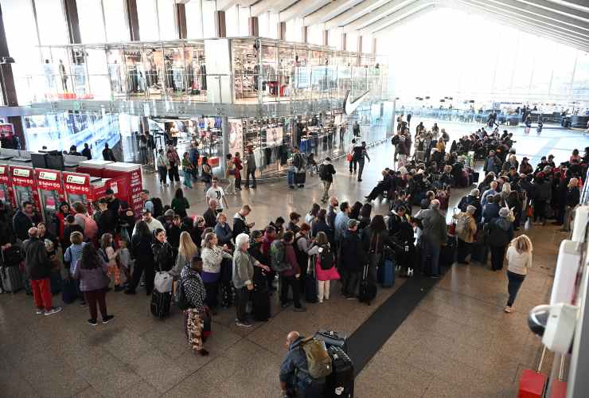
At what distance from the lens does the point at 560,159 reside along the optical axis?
19.8 m

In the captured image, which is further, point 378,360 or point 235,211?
point 235,211

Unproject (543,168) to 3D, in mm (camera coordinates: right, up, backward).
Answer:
(8031, 989, -12648)

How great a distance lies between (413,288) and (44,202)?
8868mm

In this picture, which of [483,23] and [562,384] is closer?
[562,384]

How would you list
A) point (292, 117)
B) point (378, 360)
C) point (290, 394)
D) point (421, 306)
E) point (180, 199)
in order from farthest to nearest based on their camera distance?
point (292, 117) → point (180, 199) → point (421, 306) → point (378, 360) → point (290, 394)

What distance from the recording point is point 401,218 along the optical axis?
7715 millimetres

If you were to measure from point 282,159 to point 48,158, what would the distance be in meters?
8.95

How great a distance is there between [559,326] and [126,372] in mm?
5056

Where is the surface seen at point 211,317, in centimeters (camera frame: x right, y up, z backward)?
(-136, -193, -638)

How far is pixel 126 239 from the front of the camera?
8.32m

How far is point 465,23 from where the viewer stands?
42500mm

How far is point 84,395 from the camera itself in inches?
189

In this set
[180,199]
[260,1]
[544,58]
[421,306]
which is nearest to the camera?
[421,306]

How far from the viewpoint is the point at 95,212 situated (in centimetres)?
821

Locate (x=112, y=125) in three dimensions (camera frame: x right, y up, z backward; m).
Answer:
(-8.70, 3.52, -18.75)

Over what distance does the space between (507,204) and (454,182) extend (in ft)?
18.3

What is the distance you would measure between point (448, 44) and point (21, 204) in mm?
45836

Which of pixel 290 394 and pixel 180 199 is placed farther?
pixel 180 199

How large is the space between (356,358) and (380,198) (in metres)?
8.44

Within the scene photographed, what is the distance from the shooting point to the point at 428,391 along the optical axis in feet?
16.0

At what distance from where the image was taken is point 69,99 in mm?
19359

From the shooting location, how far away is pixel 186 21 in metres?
25.1
